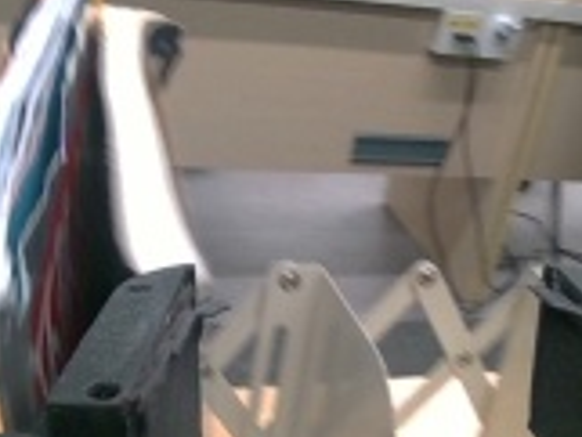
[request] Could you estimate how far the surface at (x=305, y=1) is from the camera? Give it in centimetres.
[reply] Estimated at 146.7 cm.
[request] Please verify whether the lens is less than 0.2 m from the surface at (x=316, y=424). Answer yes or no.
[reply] no
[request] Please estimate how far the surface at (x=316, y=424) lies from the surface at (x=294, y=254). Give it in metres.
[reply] The distance is about 1.653 m.
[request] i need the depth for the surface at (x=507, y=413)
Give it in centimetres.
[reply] Roughly 39.7 cm.
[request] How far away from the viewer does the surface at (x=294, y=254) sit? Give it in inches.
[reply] Somewhere near 78.7 in.
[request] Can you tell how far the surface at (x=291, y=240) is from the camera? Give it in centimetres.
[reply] I'd say 207.8 cm.
